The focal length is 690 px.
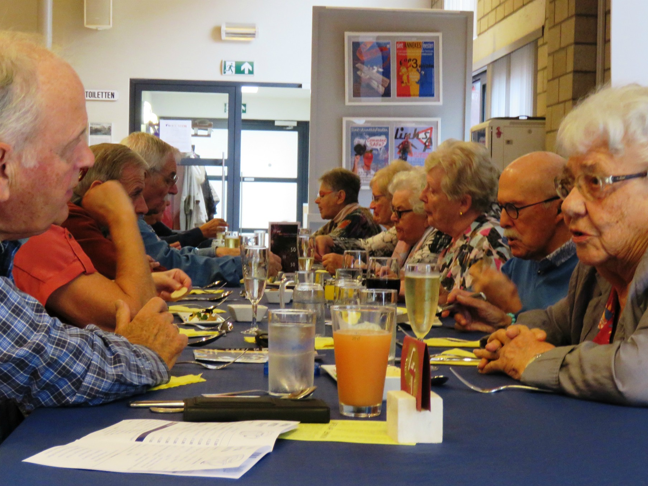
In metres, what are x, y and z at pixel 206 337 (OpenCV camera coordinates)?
(-0.28, 0.22, 1.62)

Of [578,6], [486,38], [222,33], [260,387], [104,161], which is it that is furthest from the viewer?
[222,33]

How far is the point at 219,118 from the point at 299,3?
1762mm

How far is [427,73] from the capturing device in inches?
193

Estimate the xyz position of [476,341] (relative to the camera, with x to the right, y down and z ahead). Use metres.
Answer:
(0.37, 0.24, 1.66)

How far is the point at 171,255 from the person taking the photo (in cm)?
351

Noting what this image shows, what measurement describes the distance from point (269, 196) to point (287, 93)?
157cm

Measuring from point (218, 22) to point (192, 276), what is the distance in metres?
5.84

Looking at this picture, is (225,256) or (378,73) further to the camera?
(378,73)

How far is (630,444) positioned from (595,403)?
0.22 meters

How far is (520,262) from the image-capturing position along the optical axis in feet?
8.23

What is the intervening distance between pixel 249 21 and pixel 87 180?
21.9ft

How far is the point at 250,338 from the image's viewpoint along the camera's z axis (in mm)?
1659

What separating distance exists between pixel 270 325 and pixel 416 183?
110 inches

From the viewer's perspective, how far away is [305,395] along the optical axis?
3.44 ft

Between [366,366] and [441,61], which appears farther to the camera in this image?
[441,61]

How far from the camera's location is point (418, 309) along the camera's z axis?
1.45m

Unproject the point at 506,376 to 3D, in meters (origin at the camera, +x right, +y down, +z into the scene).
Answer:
(0.34, 0.25, 1.28)

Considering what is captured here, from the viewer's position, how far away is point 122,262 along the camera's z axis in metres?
1.99

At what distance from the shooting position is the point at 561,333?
173cm

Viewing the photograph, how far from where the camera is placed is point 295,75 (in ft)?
28.1

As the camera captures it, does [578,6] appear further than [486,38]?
No

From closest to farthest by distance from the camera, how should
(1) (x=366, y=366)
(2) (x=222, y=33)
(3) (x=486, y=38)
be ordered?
(1) (x=366, y=366) < (3) (x=486, y=38) < (2) (x=222, y=33)
